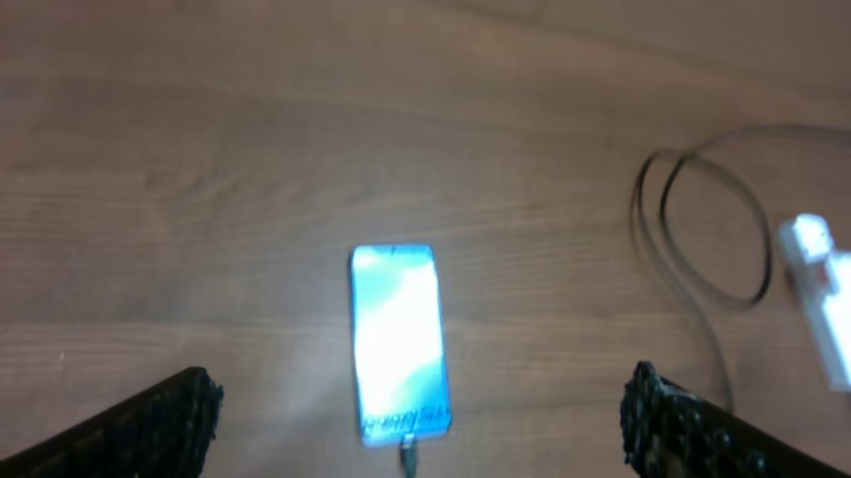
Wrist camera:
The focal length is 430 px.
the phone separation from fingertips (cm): 27.3
